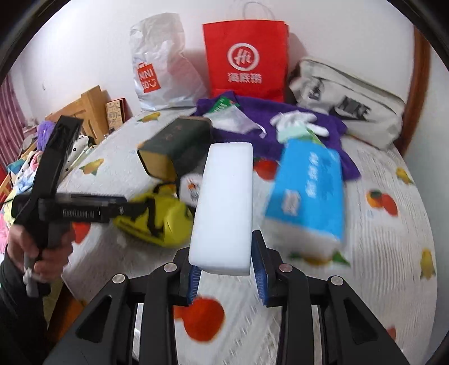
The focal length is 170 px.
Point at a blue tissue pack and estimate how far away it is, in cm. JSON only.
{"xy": [304, 212], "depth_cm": 15.7}
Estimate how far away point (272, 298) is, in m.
0.062
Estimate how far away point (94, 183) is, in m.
0.290
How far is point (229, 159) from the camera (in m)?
0.106
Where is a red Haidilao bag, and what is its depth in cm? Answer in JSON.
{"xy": [247, 52], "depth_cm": 35.2}
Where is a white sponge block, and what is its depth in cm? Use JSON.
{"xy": [220, 242], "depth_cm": 8.3}
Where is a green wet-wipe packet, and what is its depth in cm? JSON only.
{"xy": [223, 103], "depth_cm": 41.9}
